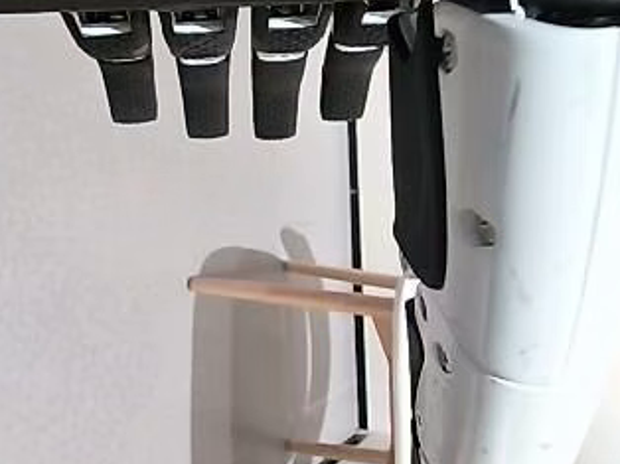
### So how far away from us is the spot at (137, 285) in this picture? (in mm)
926 mm

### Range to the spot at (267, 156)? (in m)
1.238 m

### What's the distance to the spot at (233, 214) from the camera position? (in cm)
114.0 cm

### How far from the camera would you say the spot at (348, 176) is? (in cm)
157.2 cm

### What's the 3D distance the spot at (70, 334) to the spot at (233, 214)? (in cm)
40.4 cm

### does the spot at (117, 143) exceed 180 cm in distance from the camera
Nope

